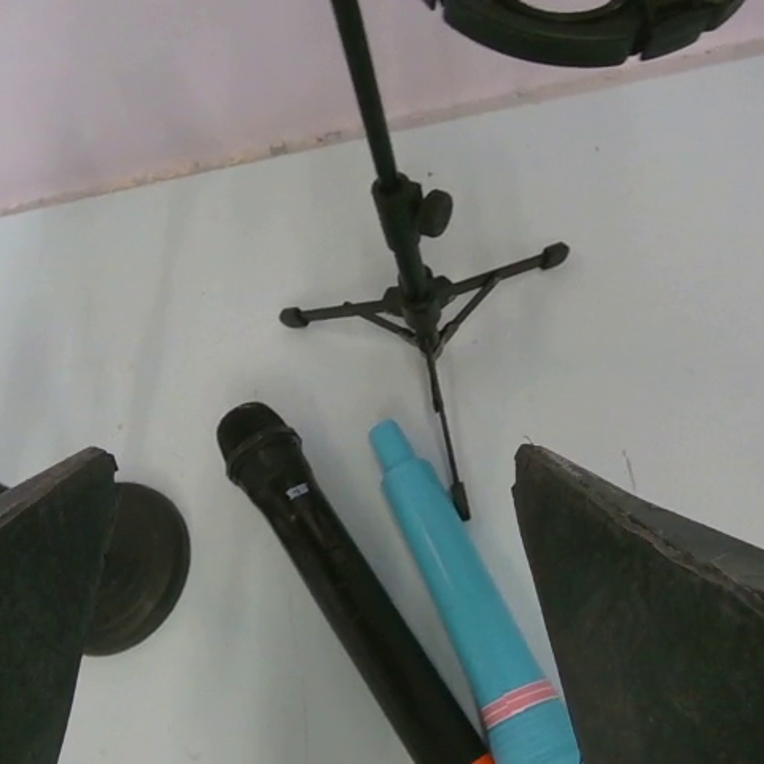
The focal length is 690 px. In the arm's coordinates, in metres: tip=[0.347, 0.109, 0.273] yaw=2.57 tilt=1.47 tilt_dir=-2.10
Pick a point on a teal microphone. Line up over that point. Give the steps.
Teal microphone: pixel (522, 712)
Spot straight below the gripper: (461, 663)
Gap right in the image ≈ 0.027 m
Gap up in the image ≈ -0.023 m
Image right, in the arm's axes = (cos(yaw), sin(yaw)) = (cos(2.57), sin(2.57)) = (-0.841, 0.541)
Image up, in the arm's axes = (-sin(yaw), cos(yaw)) = (-0.541, -0.841)
Move = gap right * image right + gap up * image up = 0.027 * (-0.841, 0.541) + (-0.023) * (-0.541, -0.841) = (-0.010, 0.034) m
New position = tip + move = (0.347, 0.109) + (-0.010, 0.034) = (0.337, 0.143) m
Length of the move = sqrt((-0.010)^2 + 0.034^2) = 0.035 m
Lined up already (within 0.02 m)? 0.035 >= 0.02, so no
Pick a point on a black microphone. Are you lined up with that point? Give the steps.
Black microphone: pixel (257, 438)
Spot straight below the gripper: (461, 663)
Gap right in the image ≈ -0.102 m
Gap up in the image ≈ 0.127 m
Image right, in the arm's axes = (cos(yaw), sin(yaw)) = (cos(2.57), sin(2.57)) = (-0.841, 0.541)
Image up, in the arm's axes = (-sin(yaw), cos(yaw)) = (-0.541, -0.841)
Move = gap right * image right + gap up * image up = -0.102 * (-0.841, 0.541) + 0.127 * (-0.541, -0.841) = (0.017, -0.162) m
New position = tip + move = (0.347, 0.109) + (0.017, -0.162) = (0.364, -0.053) m
Length of the move = sqrt(0.017^2 + (-0.162)^2) = 0.163 m
Lined up (within 0.02 m)? 0.163 >= 0.02, so no
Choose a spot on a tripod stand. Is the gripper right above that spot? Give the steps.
Tripod stand: pixel (416, 215)
Spot straight below the gripper: (461, 663)
Gap right in the image ≈ 0.015 m (as if seen from straight overhead; perspective puts the point's pixel left of the landing spot)
Gap up in the image ≈ 0.178 m
Image right, in the arm's axes = (cos(yaw), sin(yaw)) = (cos(2.57), sin(2.57)) = (-0.841, 0.541)
Image up, in the arm's axes = (-sin(yaw), cos(yaw)) = (-0.541, -0.841)
Move = gap right * image right + gap up * image up = 0.015 * (-0.841, 0.541) + 0.178 * (-0.541, -0.841) = (-0.109, -0.142) m
New position = tip + move = (0.347, 0.109) + (-0.109, -0.142) = (0.238, -0.033) m
Length of the move = sqrt((-0.109)^2 + (-0.142)^2) = 0.179 m
Lined up (within 0.02 m)? 0.179 >= 0.02, so no
